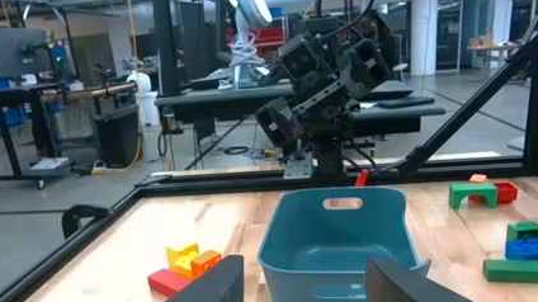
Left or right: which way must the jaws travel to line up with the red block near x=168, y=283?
left

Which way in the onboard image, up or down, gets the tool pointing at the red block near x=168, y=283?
down

